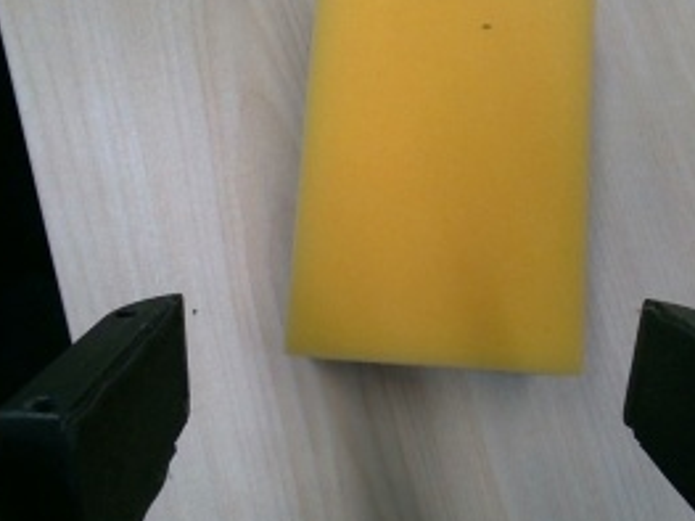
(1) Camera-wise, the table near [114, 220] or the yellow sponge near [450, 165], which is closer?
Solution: The yellow sponge
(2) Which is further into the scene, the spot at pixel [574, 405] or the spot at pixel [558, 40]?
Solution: The spot at pixel [574, 405]
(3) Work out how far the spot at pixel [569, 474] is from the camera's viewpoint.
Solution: 16.0 centimeters
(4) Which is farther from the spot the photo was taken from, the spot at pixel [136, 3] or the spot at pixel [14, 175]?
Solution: The spot at pixel [14, 175]
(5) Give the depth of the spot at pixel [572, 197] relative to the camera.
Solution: 13.6 centimeters
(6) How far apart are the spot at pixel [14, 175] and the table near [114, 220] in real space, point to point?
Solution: 18.1 centimeters
